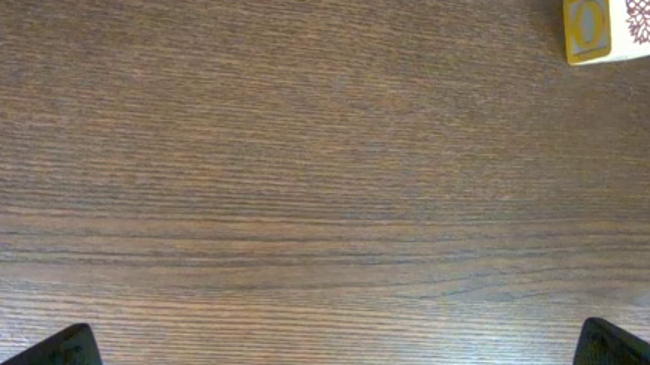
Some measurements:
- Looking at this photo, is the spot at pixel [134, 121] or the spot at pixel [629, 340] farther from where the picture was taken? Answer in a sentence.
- It would be the spot at pixel [134, 121].
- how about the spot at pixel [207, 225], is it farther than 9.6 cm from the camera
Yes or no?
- yes
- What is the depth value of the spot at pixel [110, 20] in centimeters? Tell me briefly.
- 19.4 cm, roughly.
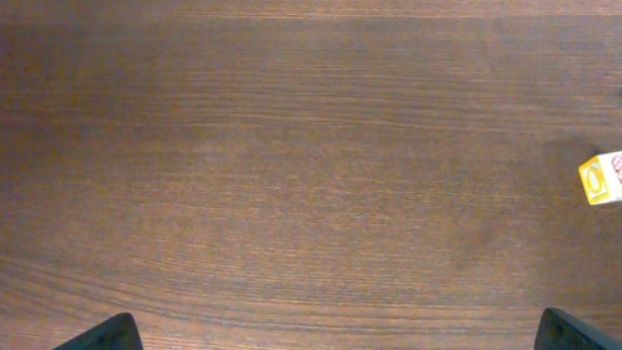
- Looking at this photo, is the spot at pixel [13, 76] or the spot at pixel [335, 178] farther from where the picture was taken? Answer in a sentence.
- It would be the spot at pixel [13, 76].
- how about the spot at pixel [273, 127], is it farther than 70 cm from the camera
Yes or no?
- no
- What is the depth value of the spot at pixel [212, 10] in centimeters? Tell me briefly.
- 39.3 cm, roughly.
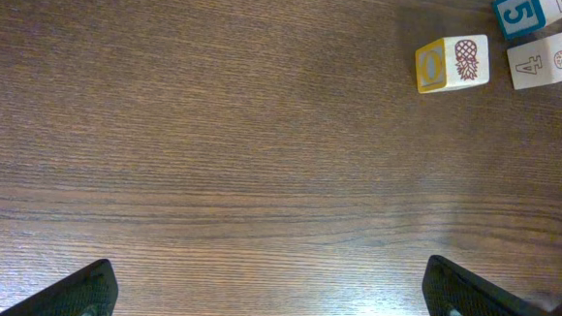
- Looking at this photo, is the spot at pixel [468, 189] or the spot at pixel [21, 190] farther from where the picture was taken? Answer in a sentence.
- It would be the spot at pixel [468, 189].
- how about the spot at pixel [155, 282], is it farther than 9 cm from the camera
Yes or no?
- yes
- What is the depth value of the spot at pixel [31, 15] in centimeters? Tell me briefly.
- 18.0 cm, roughly.
